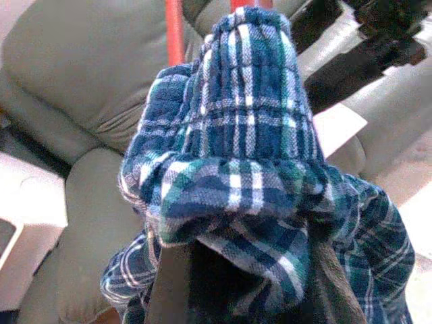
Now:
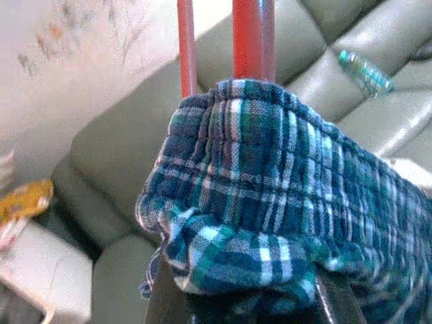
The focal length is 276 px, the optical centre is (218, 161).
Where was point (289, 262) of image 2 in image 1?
on the gripper
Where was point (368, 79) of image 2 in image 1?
out of view
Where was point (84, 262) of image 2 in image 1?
[54, 178]
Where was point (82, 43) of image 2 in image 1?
out of view
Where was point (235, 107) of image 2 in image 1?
moved
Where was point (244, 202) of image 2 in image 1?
moved
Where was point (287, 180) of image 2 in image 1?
moved
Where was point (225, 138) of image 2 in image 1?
moved
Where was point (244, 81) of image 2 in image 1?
moved
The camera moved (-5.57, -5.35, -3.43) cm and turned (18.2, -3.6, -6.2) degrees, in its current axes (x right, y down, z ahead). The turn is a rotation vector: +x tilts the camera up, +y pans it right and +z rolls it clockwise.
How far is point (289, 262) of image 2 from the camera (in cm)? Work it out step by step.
Same point in image 1: it moves with the camera, so can't triangulate
Estimated depth ≈ 5.9 cm
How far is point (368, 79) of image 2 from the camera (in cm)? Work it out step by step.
Same point in image 1: out of view, so can't triangulate
Estimated depth ≈ 99.8 cm
